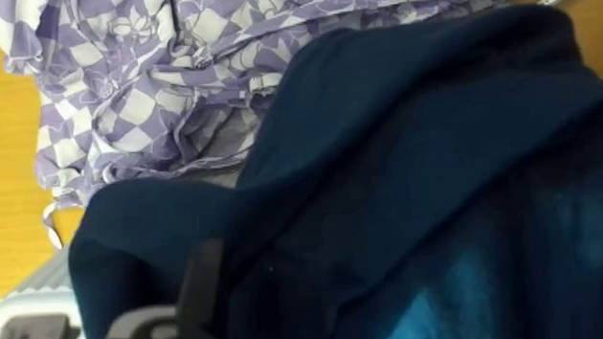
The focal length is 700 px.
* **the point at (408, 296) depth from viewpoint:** 15 cm
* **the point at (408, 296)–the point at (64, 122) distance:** 25 cm
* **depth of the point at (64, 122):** 36 cm
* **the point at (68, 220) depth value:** 39 cm
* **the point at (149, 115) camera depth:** 33 cm
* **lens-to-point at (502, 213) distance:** 15 cm
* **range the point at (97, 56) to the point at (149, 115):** 5 cm
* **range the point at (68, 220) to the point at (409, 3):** 22 cm
